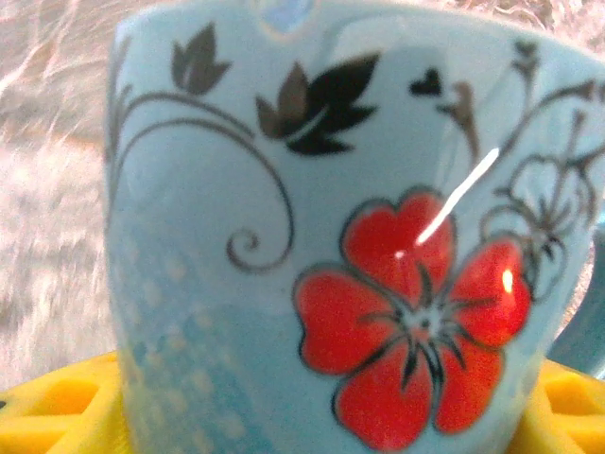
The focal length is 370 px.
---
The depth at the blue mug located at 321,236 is 5 cm.
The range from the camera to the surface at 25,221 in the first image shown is 13 cm.
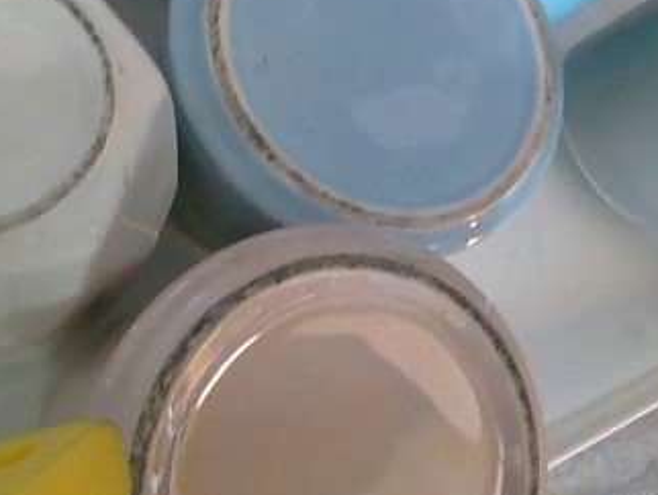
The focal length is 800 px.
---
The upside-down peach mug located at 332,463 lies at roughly 14 cm from the camera.
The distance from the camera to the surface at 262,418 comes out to 13 cm.
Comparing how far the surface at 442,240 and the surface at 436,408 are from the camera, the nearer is the surface at 436,408.
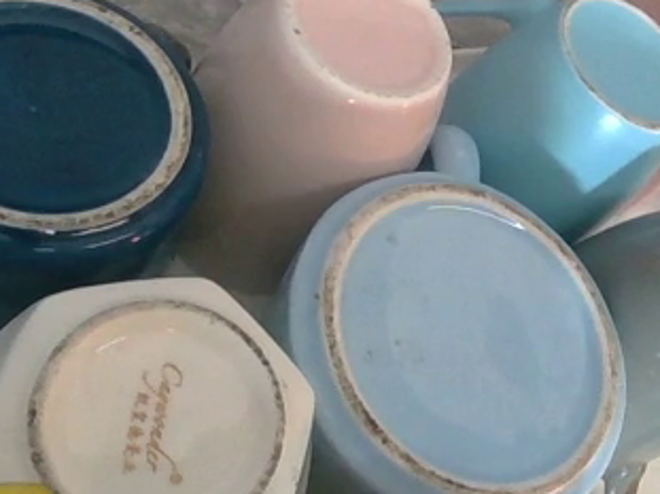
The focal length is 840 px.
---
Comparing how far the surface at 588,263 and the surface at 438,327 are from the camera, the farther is the surface at 588,263.
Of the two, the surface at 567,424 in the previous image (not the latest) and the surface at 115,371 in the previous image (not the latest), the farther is the surface at 567,424 in the previous image (not the latest).
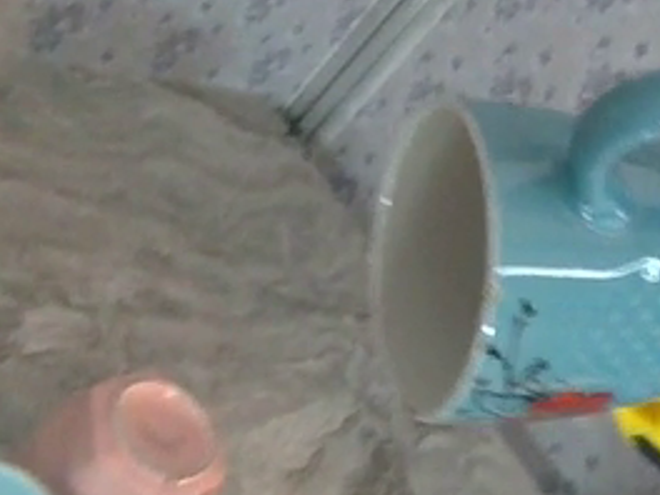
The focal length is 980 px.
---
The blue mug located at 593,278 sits 22 cm from the camera.
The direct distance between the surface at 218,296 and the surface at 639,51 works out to 40 cm.
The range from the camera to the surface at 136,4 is 74 cm.
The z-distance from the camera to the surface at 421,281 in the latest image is 27 cm.
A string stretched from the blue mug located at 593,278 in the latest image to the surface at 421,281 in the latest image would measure 7 cm.
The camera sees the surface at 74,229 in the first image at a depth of 13 cm.
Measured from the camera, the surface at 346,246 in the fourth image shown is 84 cm away.
